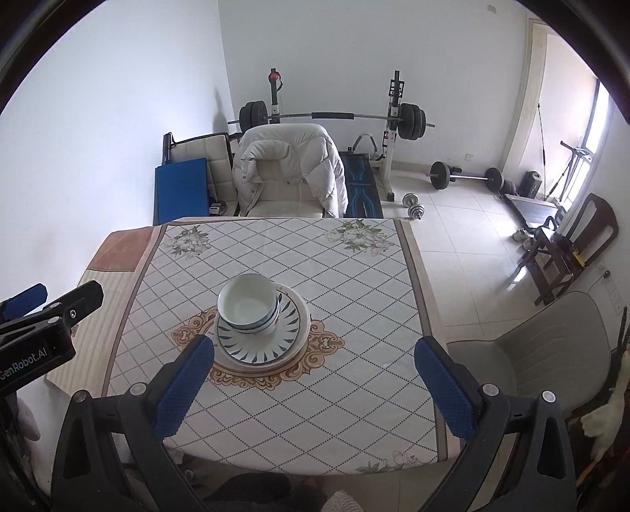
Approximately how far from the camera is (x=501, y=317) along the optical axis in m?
1.203

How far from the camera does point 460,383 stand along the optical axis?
7.3cm

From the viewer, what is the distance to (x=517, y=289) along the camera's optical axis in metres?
1.319

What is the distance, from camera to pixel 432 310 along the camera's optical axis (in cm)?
52.0

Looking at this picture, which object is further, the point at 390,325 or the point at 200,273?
the point at 200,273

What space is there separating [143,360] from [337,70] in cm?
229.1

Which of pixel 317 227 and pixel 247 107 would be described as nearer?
pixel 317 227

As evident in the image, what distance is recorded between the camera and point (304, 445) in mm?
356

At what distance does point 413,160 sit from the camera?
2.194 meters

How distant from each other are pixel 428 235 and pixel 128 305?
5.987 feet

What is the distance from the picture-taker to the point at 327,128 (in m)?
1.944

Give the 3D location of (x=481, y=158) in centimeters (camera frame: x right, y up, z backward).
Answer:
(186.4, 120.0, -200.8)

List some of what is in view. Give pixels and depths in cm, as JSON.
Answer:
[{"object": "larger cream plate", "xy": [293, 353], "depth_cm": 43.7}]

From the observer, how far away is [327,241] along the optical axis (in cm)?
67.2

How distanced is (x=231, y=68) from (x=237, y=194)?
1.427 meters

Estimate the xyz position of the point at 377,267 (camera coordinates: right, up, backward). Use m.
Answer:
(0.166, 0.000, -0.609)

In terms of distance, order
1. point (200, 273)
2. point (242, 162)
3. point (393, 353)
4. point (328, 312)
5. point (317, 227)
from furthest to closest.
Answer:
point (242, 162)
point (317, 227)
point (200, 273)
point (328, 312)
point (393, 353)

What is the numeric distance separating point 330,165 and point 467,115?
1.869 m
